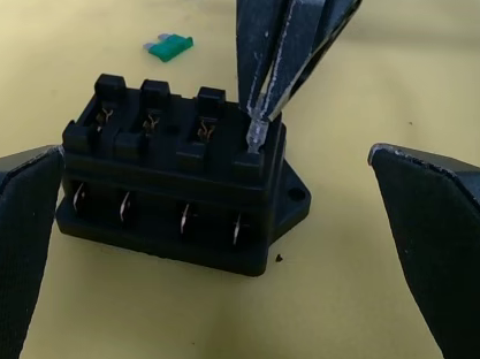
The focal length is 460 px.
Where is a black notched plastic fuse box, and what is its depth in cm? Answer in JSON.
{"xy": [178, 176], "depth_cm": 12.1}
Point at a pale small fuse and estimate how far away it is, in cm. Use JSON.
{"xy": [254, 132], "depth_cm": 11.9}
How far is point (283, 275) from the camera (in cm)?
13.0
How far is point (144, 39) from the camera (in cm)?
22.8
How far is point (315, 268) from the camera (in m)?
0.130
